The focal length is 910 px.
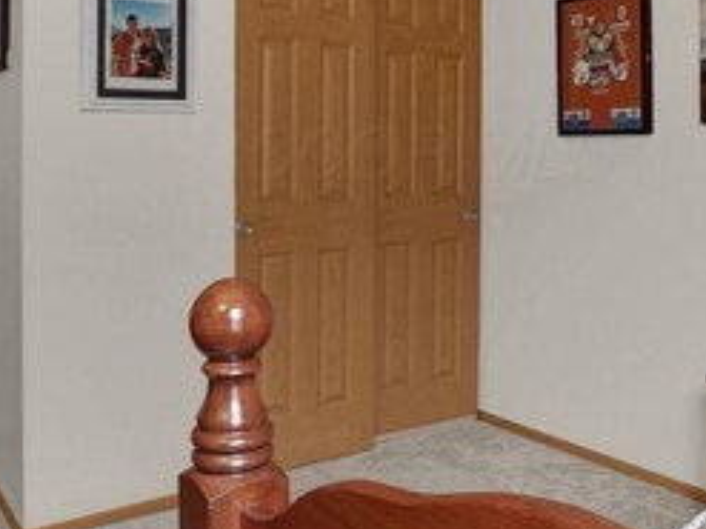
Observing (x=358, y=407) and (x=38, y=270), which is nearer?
(x=38, y=270)

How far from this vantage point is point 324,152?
3642mm

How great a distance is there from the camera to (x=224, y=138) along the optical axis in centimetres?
332

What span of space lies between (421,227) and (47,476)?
68.8 inches

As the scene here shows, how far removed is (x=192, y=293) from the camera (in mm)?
3334

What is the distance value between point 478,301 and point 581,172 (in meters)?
0.88

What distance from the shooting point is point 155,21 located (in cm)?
311

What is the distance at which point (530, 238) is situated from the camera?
3.87 metres

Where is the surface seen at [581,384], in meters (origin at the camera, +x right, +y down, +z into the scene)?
(0.93, 0.47, 3.67)

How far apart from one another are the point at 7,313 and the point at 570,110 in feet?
7.33

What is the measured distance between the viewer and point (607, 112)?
343 centimetres

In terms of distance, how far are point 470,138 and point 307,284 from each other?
3.42ft

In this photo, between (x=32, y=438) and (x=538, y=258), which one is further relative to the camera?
(x=538, y=258)

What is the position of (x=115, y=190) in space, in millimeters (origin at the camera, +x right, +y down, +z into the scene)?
(-789, -263, 3127)

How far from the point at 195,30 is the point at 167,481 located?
159 centimetres

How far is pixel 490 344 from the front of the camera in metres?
4.17

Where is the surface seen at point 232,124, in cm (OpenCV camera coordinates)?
(-43, -52, 334)

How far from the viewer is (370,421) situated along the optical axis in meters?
3.88

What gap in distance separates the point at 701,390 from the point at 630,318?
389 mm

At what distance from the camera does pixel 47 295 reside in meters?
3.06

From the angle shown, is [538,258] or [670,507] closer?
[670,507]
